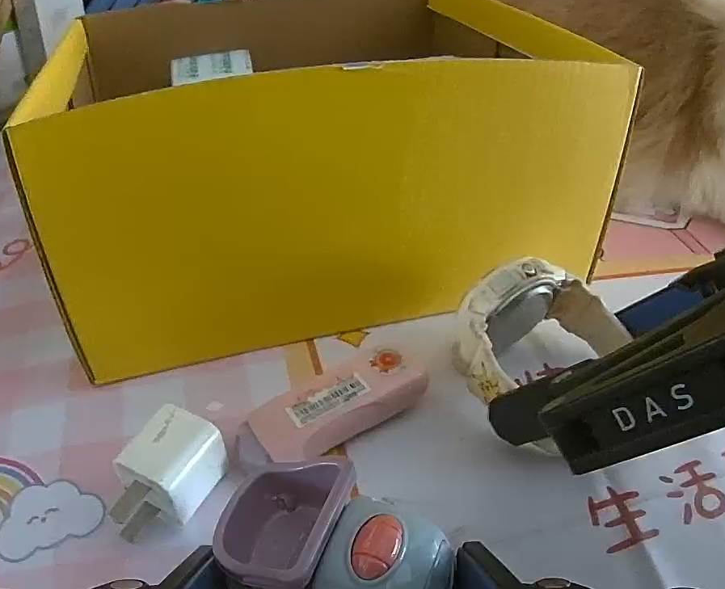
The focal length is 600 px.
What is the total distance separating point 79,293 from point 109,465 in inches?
2.56

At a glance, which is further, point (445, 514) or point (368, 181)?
point (368, 181)

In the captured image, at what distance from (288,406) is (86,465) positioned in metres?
0.081

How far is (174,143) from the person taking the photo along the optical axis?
0.606ft

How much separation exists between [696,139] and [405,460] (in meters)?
0.302

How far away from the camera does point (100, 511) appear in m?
0.187

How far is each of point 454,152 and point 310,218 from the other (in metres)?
0.059

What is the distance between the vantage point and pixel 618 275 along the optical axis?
304 millimetres

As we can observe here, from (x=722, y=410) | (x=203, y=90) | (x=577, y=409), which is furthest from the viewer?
(x=203, y=90)

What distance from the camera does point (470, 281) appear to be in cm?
26.4

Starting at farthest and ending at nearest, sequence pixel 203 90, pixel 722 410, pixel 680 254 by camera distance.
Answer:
pixel 680 254, pixel 203 90, pixel 722 410

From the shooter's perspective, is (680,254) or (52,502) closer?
(52,502)

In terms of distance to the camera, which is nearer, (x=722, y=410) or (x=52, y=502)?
(x=722, y=410)

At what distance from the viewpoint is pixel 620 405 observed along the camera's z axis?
0.122 meters

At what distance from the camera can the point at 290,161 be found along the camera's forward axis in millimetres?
203

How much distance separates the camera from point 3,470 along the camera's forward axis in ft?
0.652

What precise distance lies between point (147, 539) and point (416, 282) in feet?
0.485

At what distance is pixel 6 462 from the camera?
0.202 m

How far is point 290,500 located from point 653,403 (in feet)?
0.284

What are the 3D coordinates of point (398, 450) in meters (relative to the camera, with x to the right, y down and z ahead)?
(0.013, 0.056, 0.212)

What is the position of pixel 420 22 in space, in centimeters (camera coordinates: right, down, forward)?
(4.0, -19.1, 38.9)

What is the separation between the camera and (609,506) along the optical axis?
0.193m

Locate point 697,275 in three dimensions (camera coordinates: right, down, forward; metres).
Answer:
(0.124, -0.012, 0.201)
